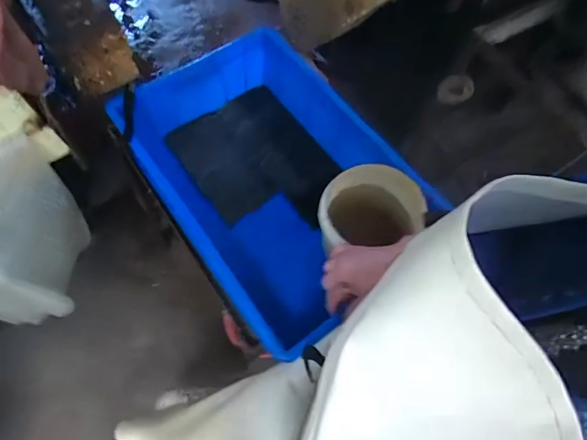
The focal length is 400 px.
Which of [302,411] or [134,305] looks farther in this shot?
[134,305]

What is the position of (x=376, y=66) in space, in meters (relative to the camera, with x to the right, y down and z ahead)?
(0.291, -0.542, 1.425)

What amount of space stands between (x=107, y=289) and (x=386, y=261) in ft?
3.294

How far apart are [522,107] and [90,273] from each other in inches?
67.37

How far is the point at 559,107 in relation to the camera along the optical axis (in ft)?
5.419

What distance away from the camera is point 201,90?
758 millimetres

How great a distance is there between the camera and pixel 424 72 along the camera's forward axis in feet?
4.564

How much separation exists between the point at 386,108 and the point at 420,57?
0.275 meters

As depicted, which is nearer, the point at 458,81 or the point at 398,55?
the point at 458,81

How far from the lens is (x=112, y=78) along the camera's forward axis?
93.3cm

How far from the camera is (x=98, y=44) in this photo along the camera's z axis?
2.828ft

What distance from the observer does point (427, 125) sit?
1638 millimetres

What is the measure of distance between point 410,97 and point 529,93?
49.2cm

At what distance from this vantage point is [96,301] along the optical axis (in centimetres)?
119.1

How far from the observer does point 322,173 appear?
828mm

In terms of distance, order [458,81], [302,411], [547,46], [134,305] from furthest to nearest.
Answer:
[547,46]
[134,305]
[458,81]
[302,411]

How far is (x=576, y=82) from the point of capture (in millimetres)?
1610

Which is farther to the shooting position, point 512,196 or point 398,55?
point 398,55

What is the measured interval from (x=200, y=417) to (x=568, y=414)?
1.797 ft

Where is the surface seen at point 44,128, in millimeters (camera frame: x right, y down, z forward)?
(-442, -163, 675)

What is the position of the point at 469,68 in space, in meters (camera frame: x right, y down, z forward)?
(0.483, -0.420, 1.133)

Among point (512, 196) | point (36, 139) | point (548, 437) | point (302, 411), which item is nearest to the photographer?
point (548, 437)

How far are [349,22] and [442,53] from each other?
0.318 metres
